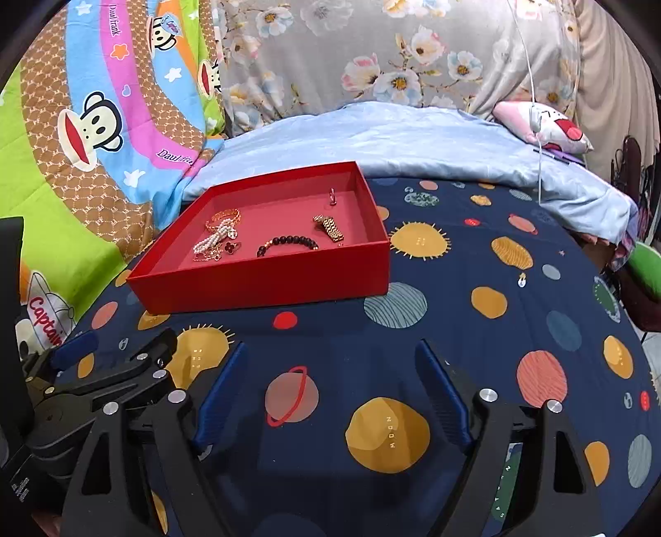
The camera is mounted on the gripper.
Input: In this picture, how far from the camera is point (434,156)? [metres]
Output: 0.412
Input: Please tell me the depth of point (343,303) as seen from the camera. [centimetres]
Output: 20.6
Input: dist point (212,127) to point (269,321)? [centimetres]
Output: 96.0
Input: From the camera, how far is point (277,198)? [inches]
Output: 15.2
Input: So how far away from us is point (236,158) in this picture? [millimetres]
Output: 543
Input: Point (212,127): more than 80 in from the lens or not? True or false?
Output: False
